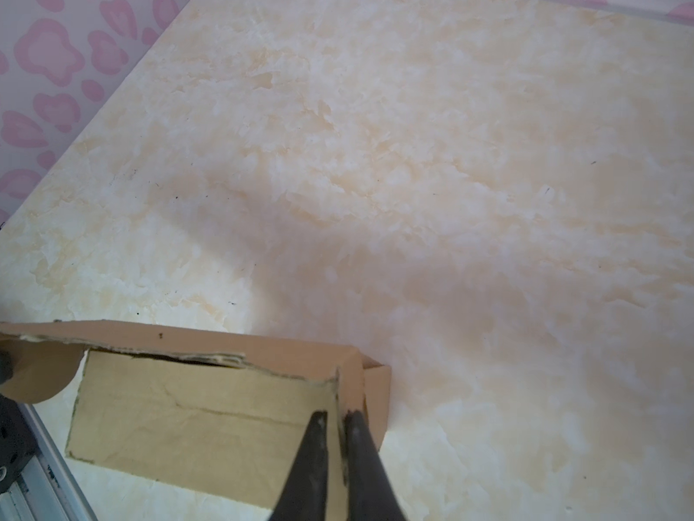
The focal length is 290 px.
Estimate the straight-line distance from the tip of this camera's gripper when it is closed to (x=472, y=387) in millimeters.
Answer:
195

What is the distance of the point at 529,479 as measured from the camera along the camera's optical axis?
0.731 feet

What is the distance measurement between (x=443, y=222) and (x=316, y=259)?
134 mm

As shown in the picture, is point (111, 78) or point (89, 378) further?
point (111, 78)

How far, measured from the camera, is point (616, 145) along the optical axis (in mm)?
283

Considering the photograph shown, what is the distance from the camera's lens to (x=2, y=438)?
0.311 m

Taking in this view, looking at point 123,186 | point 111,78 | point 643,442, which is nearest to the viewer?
point 643,442

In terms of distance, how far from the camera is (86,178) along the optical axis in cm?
43.3

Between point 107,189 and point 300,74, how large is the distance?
32.2cm

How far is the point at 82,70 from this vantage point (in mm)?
504

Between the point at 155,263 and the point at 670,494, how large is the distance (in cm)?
50.5

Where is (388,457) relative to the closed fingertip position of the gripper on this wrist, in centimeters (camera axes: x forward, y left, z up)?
(15.1, -4.0, -10.3)

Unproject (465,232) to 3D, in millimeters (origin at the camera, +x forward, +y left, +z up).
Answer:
(287, -114, 25)

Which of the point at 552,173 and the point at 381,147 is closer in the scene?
the point at 552,173

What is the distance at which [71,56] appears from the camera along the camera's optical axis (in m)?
0.485

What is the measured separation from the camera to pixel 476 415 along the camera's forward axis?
0.242 m

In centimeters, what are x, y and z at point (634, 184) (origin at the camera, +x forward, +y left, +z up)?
(27.0, -25.4, 6.3)

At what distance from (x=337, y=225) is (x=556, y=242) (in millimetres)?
204

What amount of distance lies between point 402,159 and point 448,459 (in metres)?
0.269

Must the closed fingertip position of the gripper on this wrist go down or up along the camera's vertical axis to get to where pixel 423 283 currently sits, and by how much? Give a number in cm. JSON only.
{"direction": "up", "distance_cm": 3.0}

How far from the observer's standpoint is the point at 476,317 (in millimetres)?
263

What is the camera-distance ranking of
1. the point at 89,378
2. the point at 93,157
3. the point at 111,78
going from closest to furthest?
the point at 89,378
the point at 93,157
the point at 111,78

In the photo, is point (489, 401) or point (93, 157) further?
point (93, 157)

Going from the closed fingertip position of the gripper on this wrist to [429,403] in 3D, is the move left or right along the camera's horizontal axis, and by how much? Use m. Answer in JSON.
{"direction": "right", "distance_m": 0.074}

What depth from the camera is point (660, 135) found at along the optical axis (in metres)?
0.278

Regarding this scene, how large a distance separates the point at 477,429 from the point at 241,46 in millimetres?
551

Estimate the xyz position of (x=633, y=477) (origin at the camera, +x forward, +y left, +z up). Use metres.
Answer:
(0.212, -0.200, -0.142)
